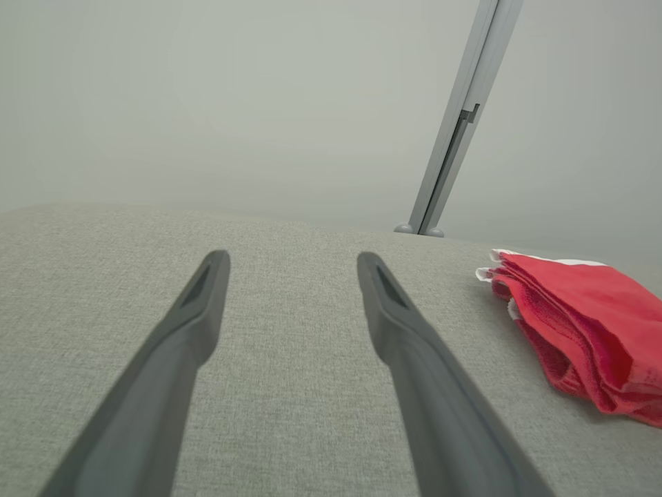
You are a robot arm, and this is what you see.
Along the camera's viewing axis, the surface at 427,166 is 27.2 inches out.
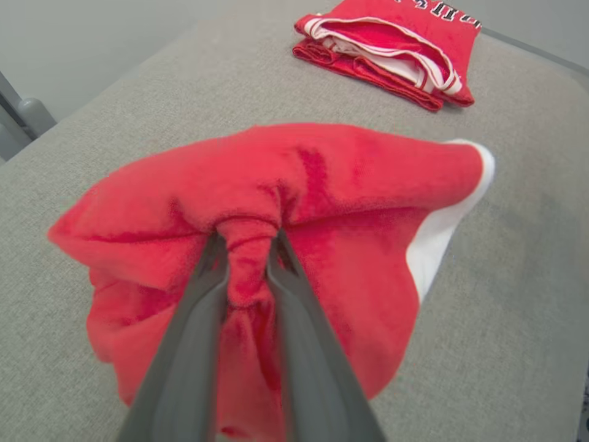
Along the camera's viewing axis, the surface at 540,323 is 8.9 inches out.
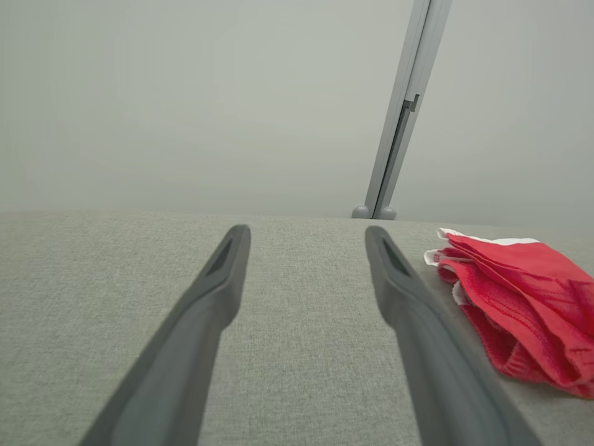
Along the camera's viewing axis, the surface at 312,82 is 22.5 inches out.
